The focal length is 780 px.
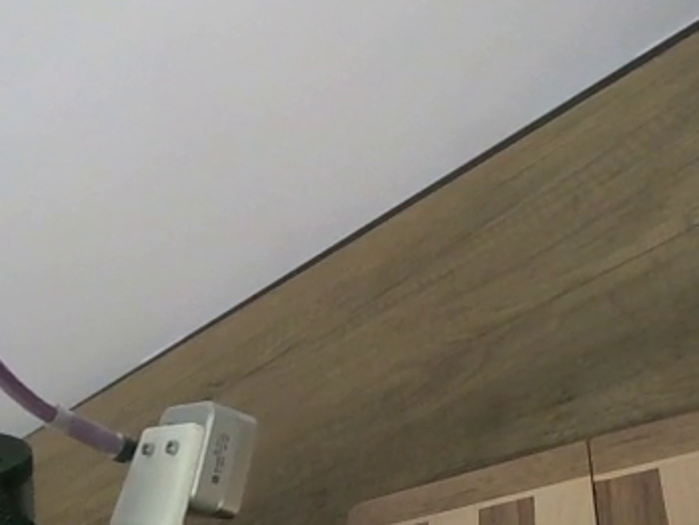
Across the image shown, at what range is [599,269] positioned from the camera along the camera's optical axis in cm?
47.5

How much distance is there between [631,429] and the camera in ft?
1.186

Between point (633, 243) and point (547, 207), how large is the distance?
0.081 m

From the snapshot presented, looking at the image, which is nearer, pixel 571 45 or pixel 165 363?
pixel 571 45

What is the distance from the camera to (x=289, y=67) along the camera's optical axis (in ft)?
2.002

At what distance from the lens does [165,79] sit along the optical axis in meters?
0.612

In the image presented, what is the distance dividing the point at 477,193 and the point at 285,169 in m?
0.167

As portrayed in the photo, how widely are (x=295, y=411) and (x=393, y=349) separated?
0.089 meters

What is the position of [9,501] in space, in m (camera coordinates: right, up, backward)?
(-0.102, -0.071, -0.222)

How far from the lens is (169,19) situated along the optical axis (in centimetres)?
58.2

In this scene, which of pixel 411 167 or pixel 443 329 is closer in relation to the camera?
pixel 443 329

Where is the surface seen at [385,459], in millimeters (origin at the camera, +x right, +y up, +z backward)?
(22, -123, -482)

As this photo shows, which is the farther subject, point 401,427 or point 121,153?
point 121,153

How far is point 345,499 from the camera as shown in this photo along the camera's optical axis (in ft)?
1.577

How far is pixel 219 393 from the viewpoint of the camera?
0.653m

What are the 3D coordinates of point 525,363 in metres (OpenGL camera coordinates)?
(0.103, -0.060, -0.462)

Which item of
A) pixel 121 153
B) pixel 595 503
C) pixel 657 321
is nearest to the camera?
pixel 595 503

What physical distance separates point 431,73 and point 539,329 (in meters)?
0.240

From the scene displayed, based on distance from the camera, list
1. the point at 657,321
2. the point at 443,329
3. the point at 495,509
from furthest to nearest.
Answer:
the point at 443,329 → the point at 657,321 → the point at 495,509

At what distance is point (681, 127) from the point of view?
1.672 ft

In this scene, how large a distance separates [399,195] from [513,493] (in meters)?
0.356

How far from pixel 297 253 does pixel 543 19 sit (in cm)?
28.6

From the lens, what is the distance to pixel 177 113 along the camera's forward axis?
2.072 ft
